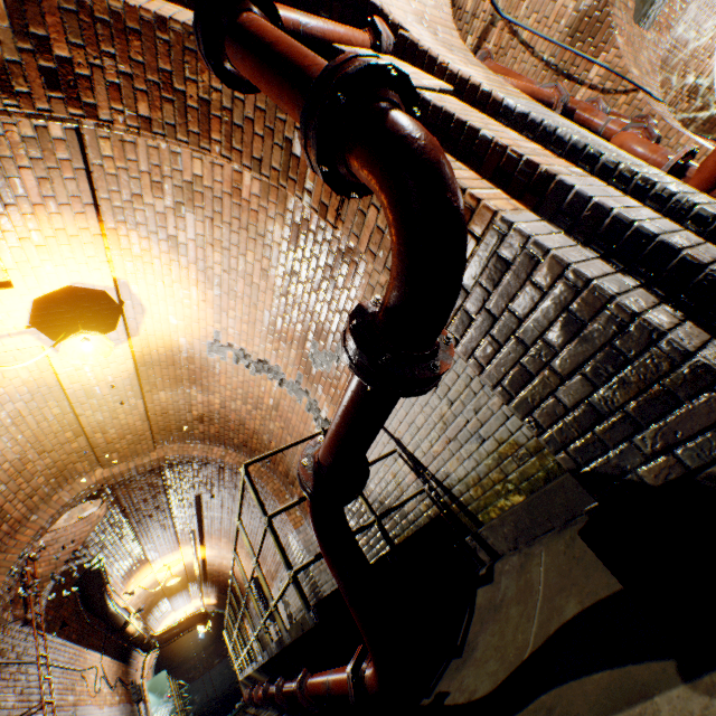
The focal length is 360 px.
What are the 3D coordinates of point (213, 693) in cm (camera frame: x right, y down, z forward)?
(-867, 2005, 2142)

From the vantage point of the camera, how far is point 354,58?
1012 millimetres

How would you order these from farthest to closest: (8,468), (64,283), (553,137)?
(8,468) > (64,283) > (553,137)

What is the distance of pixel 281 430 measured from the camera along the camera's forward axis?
5.86m

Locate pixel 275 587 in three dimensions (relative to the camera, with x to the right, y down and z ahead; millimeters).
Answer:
(-2315, 6472, 10078)

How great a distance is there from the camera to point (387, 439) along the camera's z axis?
3.76 meters

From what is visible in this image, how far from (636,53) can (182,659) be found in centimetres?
3209

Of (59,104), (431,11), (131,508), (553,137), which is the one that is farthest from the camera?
(131,508)

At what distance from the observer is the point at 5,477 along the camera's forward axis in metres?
4.74

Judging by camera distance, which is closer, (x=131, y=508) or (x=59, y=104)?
(x=59, y=104)

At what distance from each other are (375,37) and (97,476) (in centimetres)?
723

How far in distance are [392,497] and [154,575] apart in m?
12.0

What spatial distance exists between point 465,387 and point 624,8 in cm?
612

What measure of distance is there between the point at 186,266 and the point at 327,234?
1845mm

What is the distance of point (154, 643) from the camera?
1397 centimetres

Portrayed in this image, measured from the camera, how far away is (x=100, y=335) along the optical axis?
3.77m

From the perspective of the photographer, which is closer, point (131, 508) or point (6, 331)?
point (6, 331)

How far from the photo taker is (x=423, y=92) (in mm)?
2010

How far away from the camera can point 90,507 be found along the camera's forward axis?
297 inches

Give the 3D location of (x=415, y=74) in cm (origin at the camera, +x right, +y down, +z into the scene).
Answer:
(35, -173, 218)

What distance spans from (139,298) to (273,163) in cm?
282

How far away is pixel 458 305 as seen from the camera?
175 centimetres

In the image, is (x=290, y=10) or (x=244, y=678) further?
(x=244, y=678)
